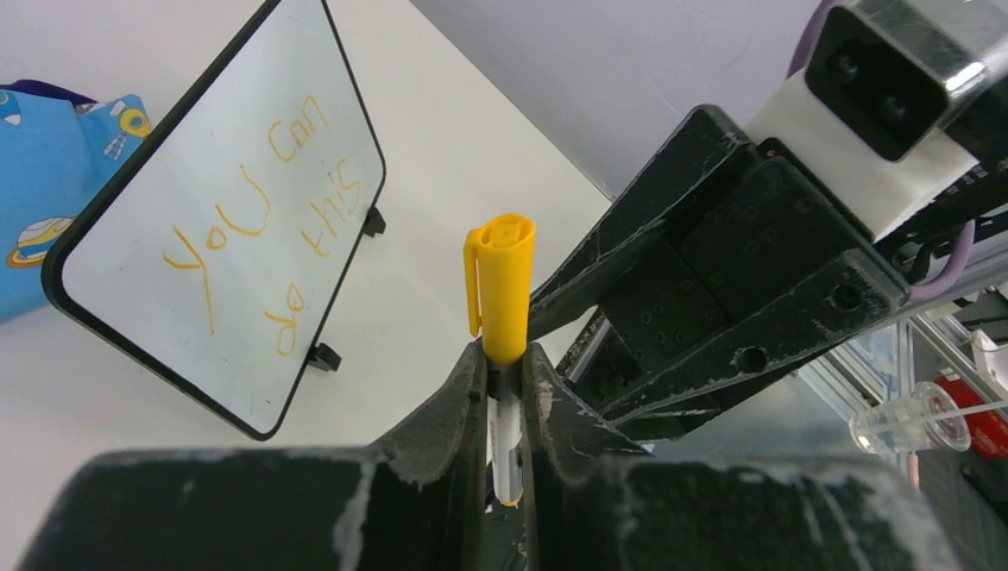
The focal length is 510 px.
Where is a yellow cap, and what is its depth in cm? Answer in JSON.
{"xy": [498, 250], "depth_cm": 10.2}
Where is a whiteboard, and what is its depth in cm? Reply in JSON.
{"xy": [197, 262], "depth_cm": 29.6}
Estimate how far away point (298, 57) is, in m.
0.37
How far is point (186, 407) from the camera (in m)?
0.38
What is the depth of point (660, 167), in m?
0.18
